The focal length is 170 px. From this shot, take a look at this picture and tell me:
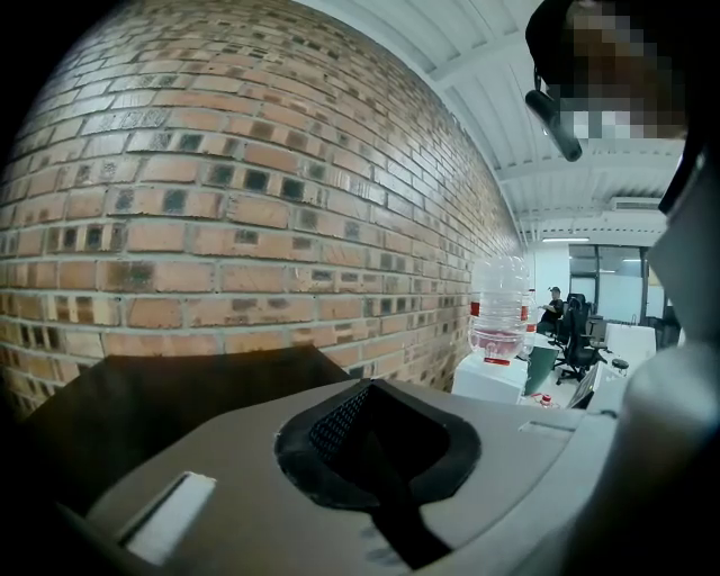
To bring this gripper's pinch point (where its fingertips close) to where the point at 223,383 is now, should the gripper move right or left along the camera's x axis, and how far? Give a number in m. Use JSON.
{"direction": "left", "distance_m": 0.192}

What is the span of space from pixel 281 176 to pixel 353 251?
0.227 meters

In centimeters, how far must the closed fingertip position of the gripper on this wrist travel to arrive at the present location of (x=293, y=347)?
26.7

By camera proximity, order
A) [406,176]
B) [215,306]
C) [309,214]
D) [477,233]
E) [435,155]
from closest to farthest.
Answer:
[215,306], [309,214], [406,176], [435,155], [477,233]

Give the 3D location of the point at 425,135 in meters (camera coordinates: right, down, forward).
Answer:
(0.275, -0.694, 0.587)

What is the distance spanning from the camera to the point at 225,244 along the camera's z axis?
0.237m

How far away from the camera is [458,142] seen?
32.66 inches

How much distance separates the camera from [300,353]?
289 mm

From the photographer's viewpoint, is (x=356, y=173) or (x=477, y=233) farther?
(x=477, y=233)

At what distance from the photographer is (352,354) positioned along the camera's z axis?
41.3 cm

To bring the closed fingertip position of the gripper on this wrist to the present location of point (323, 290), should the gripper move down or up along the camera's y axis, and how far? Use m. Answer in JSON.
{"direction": "up", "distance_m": 0.049}

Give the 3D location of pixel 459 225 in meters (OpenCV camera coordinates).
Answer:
(0.483, -0.323, 0.772)

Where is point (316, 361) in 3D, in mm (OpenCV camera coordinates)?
(-80, 122, 265)

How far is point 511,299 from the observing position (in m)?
0.536

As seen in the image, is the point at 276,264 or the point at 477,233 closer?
the point at 276,264

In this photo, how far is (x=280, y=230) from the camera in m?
0.295

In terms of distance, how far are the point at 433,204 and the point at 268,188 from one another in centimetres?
59.0

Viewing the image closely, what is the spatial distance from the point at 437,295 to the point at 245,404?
66.2cm

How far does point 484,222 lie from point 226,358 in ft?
5.071

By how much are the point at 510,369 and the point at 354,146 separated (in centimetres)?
95.7

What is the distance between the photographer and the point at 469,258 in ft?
2.848

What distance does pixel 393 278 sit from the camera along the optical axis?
19.09 inches

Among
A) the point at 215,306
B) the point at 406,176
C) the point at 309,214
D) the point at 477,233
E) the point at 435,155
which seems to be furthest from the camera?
the point at 477,233

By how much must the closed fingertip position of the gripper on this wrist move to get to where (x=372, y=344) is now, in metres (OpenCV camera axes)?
(0.014, 0.101, 0.343)

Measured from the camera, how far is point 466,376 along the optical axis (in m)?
0.595

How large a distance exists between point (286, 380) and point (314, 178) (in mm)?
387

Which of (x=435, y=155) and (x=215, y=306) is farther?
(x=435, y=155)
